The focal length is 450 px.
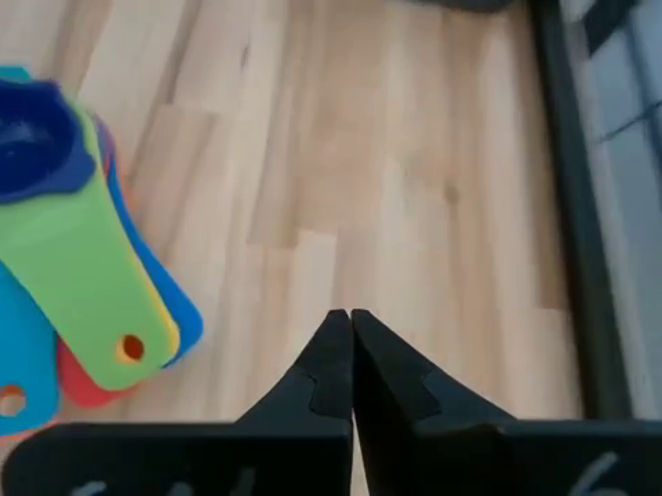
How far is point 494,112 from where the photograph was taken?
0.306m

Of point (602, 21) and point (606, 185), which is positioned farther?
point (602, 21)

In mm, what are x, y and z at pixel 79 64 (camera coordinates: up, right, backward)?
(112, -153, -263)

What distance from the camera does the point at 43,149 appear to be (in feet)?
0.549

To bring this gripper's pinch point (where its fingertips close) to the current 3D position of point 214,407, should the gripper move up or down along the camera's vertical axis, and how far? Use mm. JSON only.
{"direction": "down", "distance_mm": 55}

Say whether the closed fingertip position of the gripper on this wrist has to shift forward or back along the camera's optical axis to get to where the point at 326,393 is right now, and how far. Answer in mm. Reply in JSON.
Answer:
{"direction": "back", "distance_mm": 45}

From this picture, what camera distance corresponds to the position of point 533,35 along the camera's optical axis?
342 mm

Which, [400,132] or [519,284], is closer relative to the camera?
[519,284]

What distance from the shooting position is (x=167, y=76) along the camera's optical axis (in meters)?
0.270

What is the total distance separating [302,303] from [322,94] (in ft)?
0.455

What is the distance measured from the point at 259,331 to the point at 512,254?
0.153m

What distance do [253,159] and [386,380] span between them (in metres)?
0.209

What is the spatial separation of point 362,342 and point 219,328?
148 mm

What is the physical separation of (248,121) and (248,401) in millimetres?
161

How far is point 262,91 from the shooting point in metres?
0.278

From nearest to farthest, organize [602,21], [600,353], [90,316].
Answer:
1. [90,316]
2. [600,353]
3. [602,21]

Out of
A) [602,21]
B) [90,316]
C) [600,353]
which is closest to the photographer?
[90,316]

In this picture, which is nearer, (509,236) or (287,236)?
(287,236)

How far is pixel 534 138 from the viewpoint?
303 mm

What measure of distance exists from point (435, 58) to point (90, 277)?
10.55 inches

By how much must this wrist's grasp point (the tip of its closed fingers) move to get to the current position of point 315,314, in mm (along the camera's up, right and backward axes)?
(-15, -14, -121)

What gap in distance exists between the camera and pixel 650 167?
332 millimetres

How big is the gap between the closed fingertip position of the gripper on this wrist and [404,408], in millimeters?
46

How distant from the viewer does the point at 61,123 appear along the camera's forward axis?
6.63 inches

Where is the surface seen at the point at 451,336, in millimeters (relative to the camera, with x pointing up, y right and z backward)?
(-47, 64, -239)

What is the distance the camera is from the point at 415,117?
11.48 inches

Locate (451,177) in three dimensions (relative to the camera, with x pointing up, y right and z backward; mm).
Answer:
(44, 74, -279)
